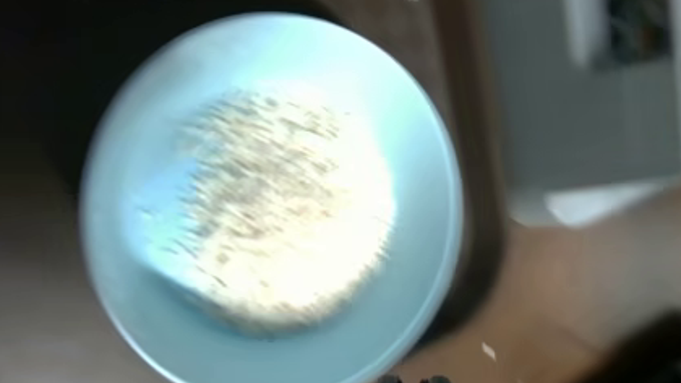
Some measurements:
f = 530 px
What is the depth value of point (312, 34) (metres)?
The camera is 0.167 metres from point (312, 34).
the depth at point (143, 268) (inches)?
Depth: 7.0 inches.
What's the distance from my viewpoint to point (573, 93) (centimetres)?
21.3 centimetres from the camera.
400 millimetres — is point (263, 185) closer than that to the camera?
Yes.
